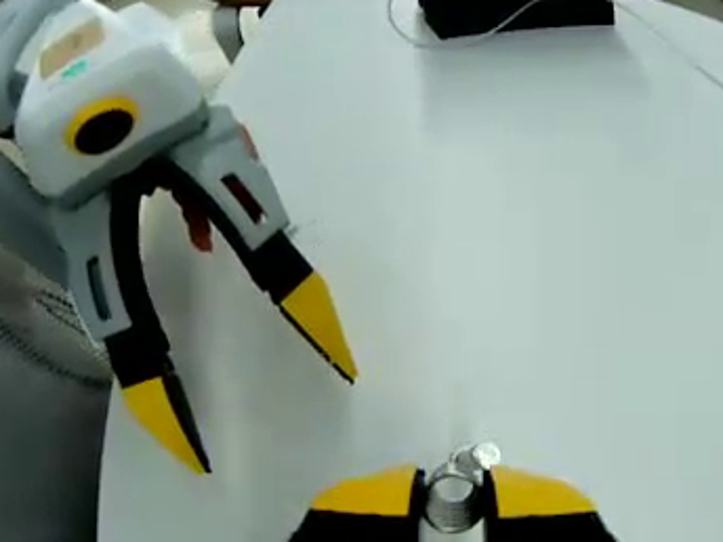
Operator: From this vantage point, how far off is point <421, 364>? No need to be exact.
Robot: 24 cm
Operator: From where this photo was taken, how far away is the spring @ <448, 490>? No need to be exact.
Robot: 11 cm
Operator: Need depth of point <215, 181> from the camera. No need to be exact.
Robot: 18 cm
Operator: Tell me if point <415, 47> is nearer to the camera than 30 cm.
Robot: No
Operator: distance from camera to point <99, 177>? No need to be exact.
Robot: 16 cm
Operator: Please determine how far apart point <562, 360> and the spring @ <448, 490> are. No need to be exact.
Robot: 15 cm
